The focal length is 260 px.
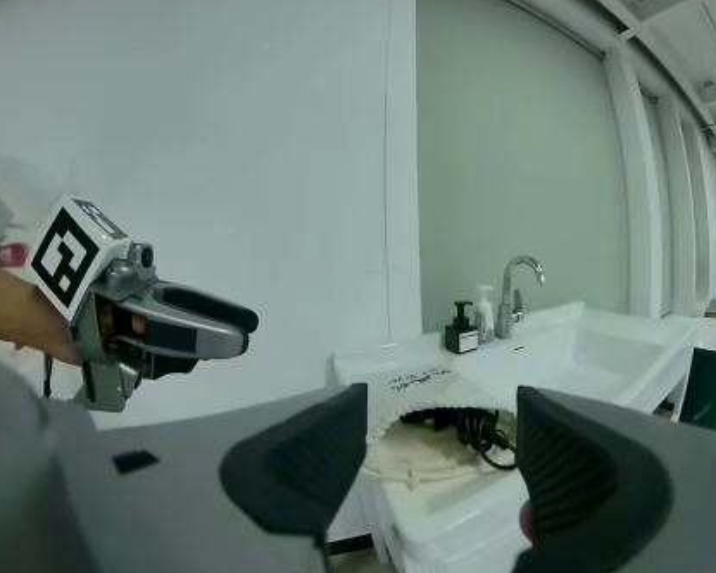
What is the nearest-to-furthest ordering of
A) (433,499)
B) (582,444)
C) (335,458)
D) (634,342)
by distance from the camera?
1. (582,444)
2. (335,458)
3. (433,499)
4. (634,342)

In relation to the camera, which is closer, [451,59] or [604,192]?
[451,59]

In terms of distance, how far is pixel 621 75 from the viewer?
0.858 m

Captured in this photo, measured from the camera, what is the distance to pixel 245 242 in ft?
2.181

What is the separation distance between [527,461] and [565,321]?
100.7 cm

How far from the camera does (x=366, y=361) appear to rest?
2.188ft

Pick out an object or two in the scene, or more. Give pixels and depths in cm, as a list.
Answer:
- bag (416, 451): 33.5 cm

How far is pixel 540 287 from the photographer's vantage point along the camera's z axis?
38.26 inches

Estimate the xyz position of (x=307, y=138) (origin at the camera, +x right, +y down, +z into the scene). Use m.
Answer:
(-0.150, -0.385, 0.653)

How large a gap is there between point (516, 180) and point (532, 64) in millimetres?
758

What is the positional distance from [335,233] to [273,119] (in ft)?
1.156

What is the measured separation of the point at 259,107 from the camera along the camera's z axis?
0.627 meters

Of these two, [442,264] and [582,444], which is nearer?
[582,444]

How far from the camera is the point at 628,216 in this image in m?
1.073

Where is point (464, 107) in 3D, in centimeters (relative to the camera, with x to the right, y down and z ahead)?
(39.2, -72.5, 84.5)

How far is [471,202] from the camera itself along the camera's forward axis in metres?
0.880

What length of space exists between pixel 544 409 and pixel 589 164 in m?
1.682

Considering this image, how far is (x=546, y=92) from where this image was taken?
35.58 inches
